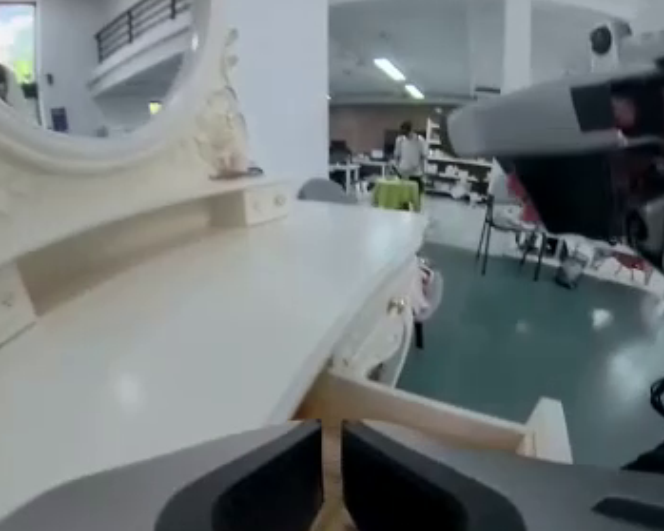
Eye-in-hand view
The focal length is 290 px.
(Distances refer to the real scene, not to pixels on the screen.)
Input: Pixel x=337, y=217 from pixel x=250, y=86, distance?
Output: 40.6 centimetres.
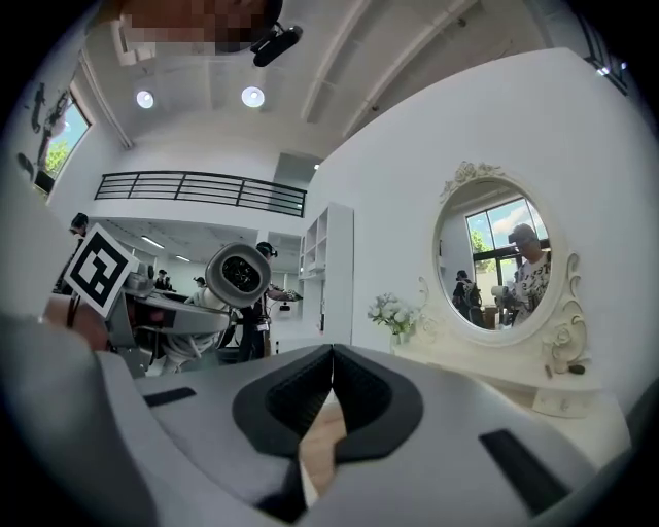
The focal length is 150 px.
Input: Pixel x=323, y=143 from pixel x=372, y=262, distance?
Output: 502.4 centimetres.
